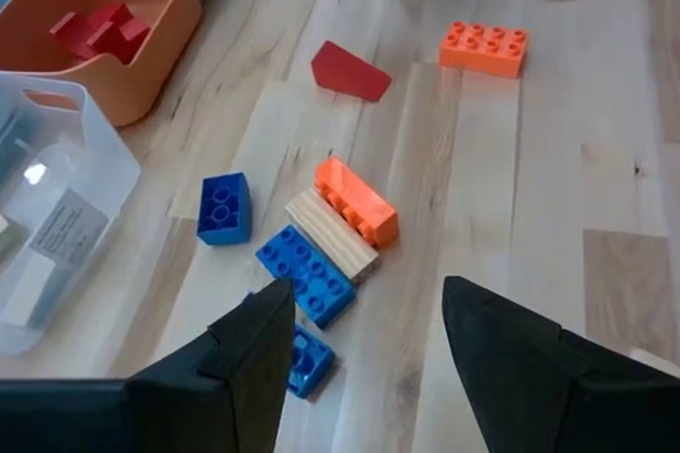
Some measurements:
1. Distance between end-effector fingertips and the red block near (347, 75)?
283 mm.
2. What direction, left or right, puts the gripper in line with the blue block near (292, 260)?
Left.
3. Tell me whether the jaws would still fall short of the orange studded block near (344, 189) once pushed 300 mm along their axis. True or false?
False.
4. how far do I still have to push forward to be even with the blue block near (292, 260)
154 mm.
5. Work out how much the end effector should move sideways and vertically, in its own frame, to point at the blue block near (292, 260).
Left 35 mm, down 60 mm.
